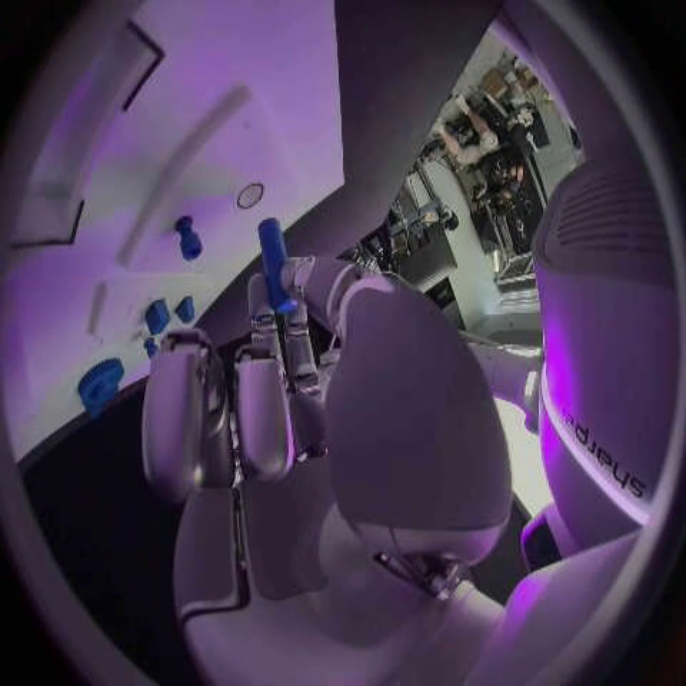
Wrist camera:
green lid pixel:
not in view
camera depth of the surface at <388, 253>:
759 mm
